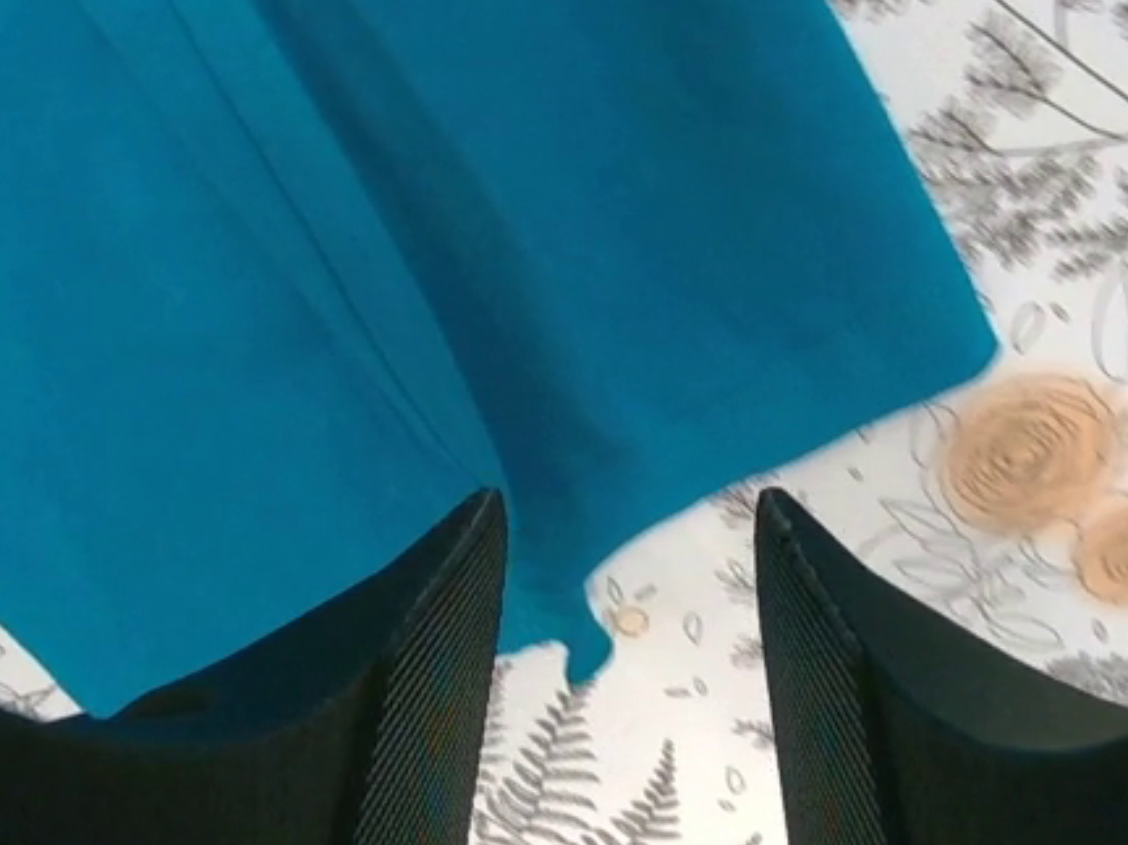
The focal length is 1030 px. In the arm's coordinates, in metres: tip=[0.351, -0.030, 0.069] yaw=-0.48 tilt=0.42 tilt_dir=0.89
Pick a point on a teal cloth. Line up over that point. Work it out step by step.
Teal cloth: pixel (331, 137)
Where the gripper would land: (606, 352)
Gap right in the image ≈ -0.046 m
Gap up in the image ≈ 0.043 m
Image right, in the arm's axes = (cos(yaw), sin(yaw)) = (cos(-0.48), sin(-0.48)) = (0.887, -0.462)
Image up, in the arm's axes = (-sin(yaw), cos(yaw)) = (0.462, 0.887)
Move = gap right × image right + gap up × image up = -0.046 × (0.887, -0.462) + 0.043 × (0.462, 0.887) = (-0.021, 0.059) m
Target = tip + move = (0.351, -0.030) + (-0.021, 0.059) = (0.330, 0.029) m
Distance to move = √((-0.021)² + 0.059²) = 0.063 m
Already lined up (within 0.02 m)? 0.063 ≥ 0.02, so no
